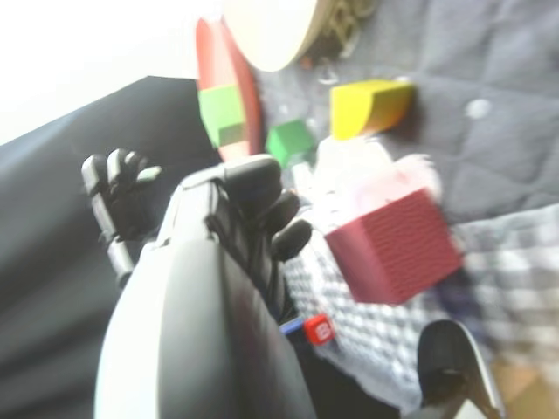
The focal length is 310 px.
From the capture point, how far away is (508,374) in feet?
0.384

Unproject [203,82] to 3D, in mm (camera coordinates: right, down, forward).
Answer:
(-105, -198, 379)

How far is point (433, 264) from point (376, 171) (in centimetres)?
5.8

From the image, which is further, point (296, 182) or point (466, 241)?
point (296, 182)

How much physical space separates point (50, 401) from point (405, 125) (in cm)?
44.7

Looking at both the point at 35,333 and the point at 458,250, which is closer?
the point at 458,250

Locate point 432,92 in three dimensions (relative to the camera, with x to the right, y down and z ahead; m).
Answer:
(0.054, -0.054, 0.109)

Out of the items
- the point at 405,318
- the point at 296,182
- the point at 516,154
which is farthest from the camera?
the point at 296,182

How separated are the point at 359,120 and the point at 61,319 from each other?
396mm

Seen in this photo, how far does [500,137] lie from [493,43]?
0.091 ft

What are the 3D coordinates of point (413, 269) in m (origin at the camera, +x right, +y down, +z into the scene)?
(0.050, 0.012, 0.119)

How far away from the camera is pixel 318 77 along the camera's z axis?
17.2cm

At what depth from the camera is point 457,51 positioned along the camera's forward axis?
0.315 feet

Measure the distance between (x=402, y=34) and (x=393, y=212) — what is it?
0.225 ft

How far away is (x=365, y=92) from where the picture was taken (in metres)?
0.111

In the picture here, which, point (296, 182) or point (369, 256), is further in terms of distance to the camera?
point (296, 182)

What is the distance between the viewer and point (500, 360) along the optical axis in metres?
0.125

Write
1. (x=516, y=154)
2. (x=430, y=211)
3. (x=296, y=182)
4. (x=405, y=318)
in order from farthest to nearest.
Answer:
(x=296, y=182) → (x=405, y=318) → (x=430, y=211) → (x=516, y=154)

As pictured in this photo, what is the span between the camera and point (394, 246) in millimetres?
119

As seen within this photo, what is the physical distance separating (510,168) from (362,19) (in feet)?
0.292

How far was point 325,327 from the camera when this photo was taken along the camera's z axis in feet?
1.064

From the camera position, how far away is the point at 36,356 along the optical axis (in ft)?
1.085

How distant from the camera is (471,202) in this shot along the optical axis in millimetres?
111
